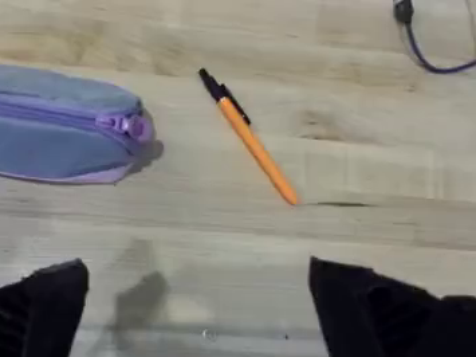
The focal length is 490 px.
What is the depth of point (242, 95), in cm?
44.4
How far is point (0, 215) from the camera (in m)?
0.41
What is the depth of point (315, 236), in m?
0.44
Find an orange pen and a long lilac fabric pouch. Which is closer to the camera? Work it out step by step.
Orange pen: pixel (229, 106), depth ≈ 43.2 cm
Long lilac fabric pouch: pixel (11, 121), depth ≈ 33.5 cm
Depths: 33.5 < 43.2
Closer to the camera: long lilac fabric pouch
